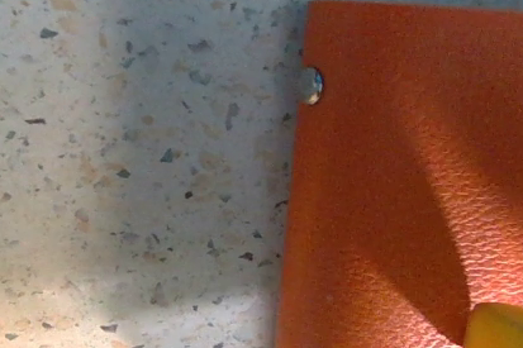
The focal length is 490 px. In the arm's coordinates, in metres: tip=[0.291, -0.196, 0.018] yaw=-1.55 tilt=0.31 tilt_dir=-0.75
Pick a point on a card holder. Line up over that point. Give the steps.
Card holder: at (441, 211)
Where the gripper would land: (210, 303)
Error right in the picture ≈ 0.039 m
Error up in the picture ≈ 0.023 m
Picture right, in the arm's axes = (cos(yaw), sin(yaw)) = (cos(-1.55), sin(-1.55)) = (0.021, -1.000)
Picture up, in the arm's axes = (-sin(yaw), cos(yaw)) = (1.000, 0.021)
Move = error right * picture right + error up * picture up = 0.039 * (0.021, -1.000) + 0.023 * (1.000, 0.021) = (0.024, -0.039) m
Target = tip + move = (0.291, -0.196) + (0.024, -0.039) = (0.315, -0.235) m
Distance to move = sqrt(0.024^2 + (-0.039)^2) = 0.046 m
Lined up already (within 0.02 m)? 0.046 >= 0.02, so no
